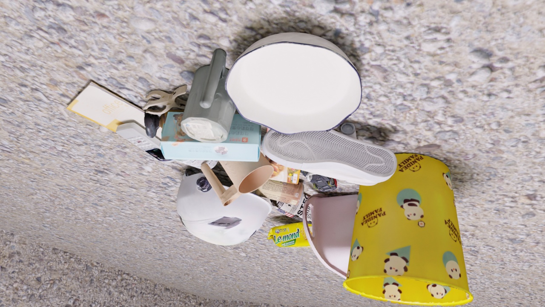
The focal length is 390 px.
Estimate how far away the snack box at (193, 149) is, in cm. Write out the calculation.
Opposite edges: (161, 134), (260, 137)
Real span ≈ 18.0 cm
Span in pixels = √((260 - 161)² + (137 - 134)²) = 99 px
Depth = focal length × real span / span in pixels = 390 × 18.0 / 99 = 70.9 cm
